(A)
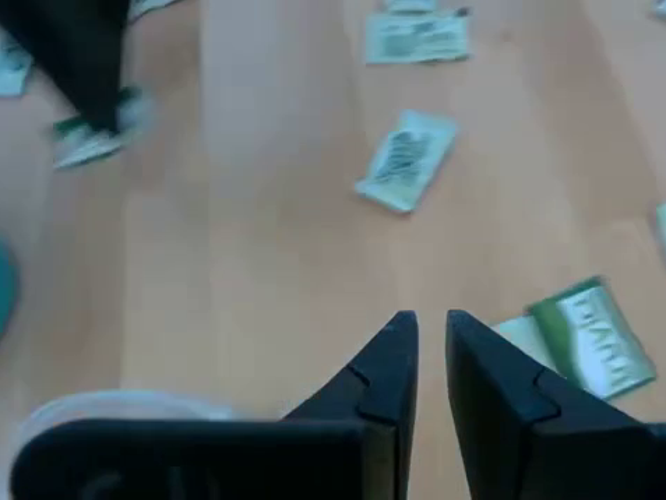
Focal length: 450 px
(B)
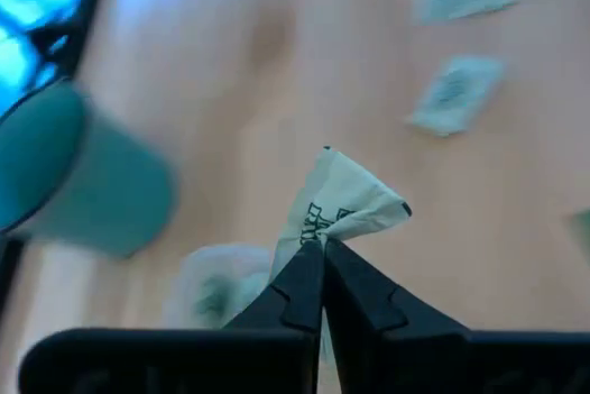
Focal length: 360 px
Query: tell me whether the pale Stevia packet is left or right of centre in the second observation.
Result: Right.
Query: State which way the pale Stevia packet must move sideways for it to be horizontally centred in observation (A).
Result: Left.
